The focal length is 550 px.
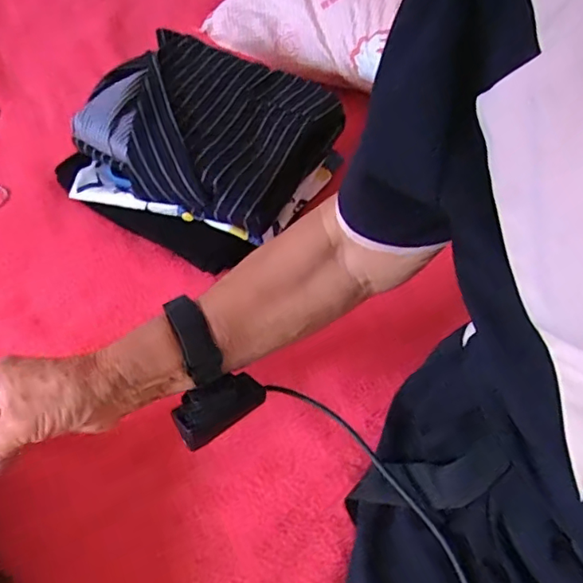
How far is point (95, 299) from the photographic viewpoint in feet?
2.01

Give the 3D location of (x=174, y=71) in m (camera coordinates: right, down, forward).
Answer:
(-0.139, -0.261, 0.646)

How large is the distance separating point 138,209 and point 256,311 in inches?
11.94

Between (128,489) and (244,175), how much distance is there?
0.32 metres

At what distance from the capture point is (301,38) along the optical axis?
2.564ft

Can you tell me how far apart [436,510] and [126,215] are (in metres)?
0.47

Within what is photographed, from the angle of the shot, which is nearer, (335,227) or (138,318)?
(335,227)

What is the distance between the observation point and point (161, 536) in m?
0.45

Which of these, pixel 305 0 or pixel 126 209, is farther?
pixel 305 0

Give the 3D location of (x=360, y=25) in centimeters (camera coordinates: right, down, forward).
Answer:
(9.2, -35.6, 73.1)

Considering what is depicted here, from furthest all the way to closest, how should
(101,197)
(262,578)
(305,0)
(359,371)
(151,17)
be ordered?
1. (151,17)
2. (305,0)
3. (101,197)
4. (359,371)
5. (262,578)

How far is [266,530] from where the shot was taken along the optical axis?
1.531 ft

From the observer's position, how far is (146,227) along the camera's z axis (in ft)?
2.14

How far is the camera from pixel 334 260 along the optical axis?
0.41 metres

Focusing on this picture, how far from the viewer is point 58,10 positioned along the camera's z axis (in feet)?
3.90

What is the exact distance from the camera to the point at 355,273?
411mm

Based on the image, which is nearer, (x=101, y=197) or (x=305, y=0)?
(x=101, y=197)

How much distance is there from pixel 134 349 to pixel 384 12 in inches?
22.51

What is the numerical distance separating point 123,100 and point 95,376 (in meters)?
0.37

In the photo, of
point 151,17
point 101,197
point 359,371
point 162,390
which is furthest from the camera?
point 151,17

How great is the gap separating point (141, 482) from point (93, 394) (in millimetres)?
141

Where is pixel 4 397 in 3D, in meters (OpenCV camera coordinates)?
(-0.196, 0.072, 0.371)

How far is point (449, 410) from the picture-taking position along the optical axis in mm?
407
